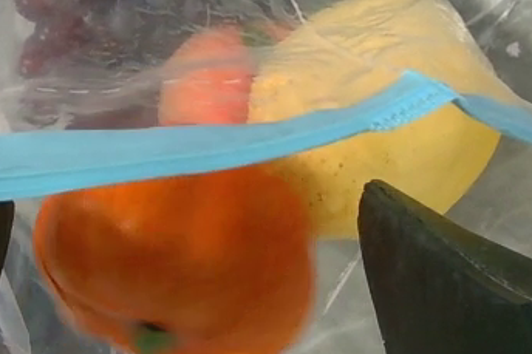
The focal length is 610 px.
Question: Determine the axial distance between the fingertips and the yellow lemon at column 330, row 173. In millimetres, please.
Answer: 14

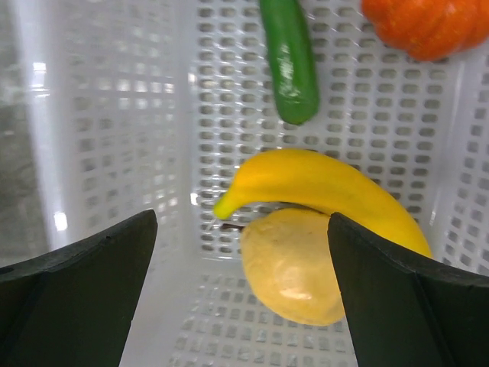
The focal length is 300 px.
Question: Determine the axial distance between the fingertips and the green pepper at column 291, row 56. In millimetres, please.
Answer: 93

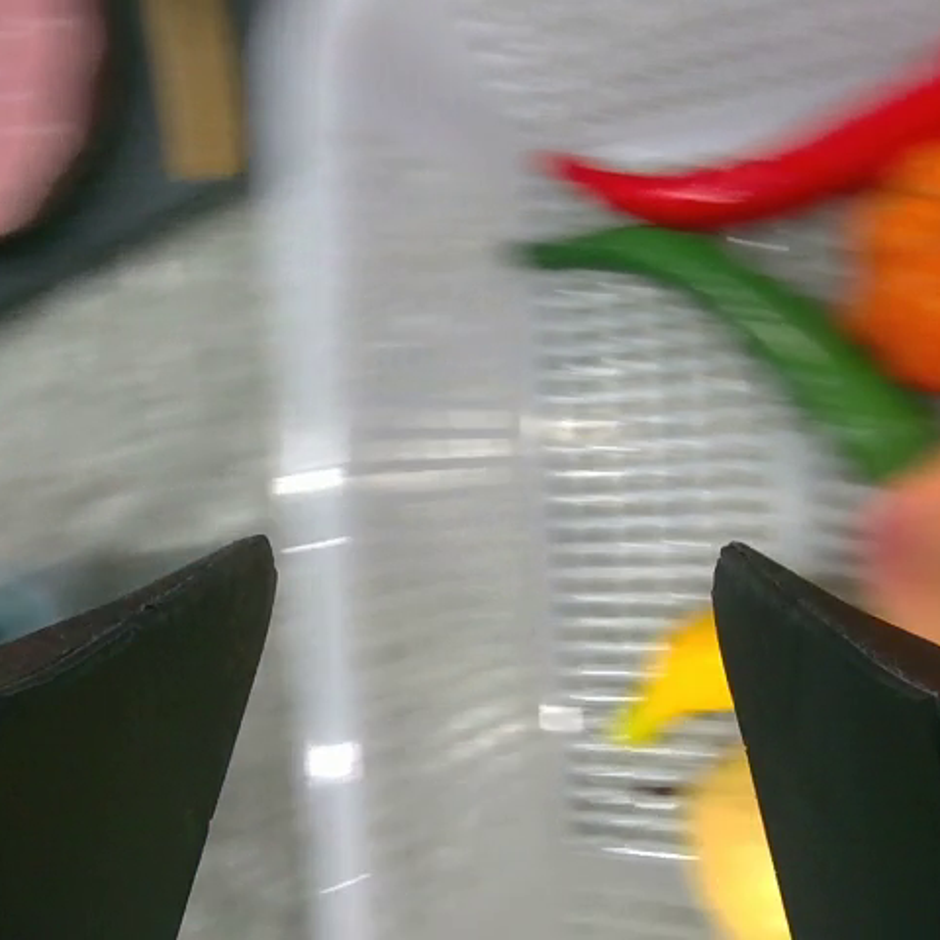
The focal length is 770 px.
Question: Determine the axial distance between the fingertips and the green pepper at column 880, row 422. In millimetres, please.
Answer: 77

